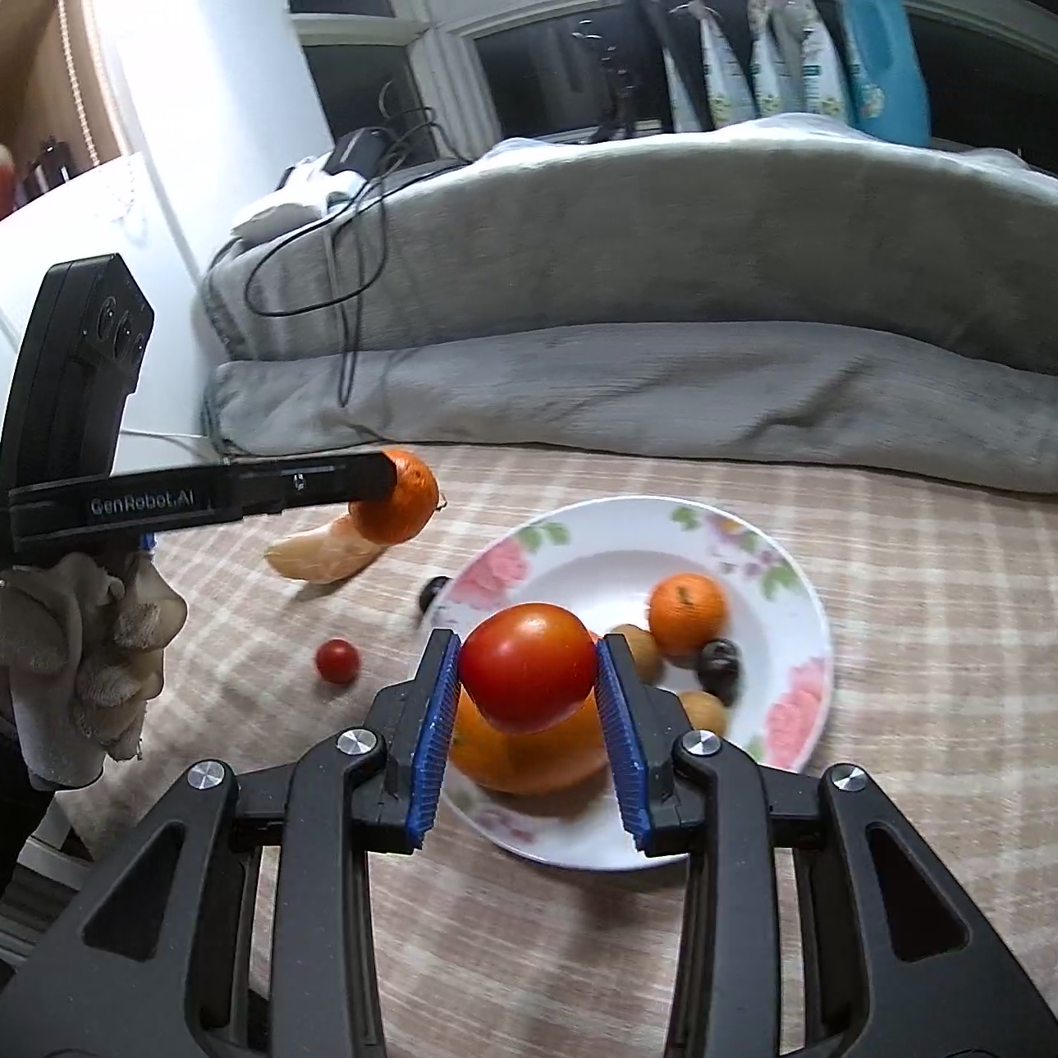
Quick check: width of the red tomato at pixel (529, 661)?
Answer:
3.2 cm.
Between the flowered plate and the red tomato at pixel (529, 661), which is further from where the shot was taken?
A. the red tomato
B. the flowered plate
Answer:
B.
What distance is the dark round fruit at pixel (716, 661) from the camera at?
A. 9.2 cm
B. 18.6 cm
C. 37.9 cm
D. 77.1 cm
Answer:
B.
